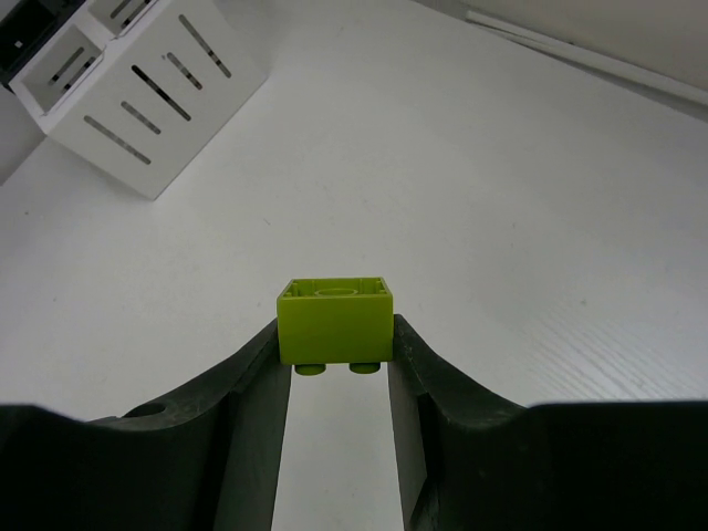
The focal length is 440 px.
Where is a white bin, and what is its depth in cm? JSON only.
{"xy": [144, 100], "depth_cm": 40.9}
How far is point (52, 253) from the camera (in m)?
0.515
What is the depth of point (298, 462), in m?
0.337
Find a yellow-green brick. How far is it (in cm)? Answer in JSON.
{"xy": [335, 321], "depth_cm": 12.1}
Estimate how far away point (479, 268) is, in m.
0.338
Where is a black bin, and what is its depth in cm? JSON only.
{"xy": [23, 28], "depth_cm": 47.5}
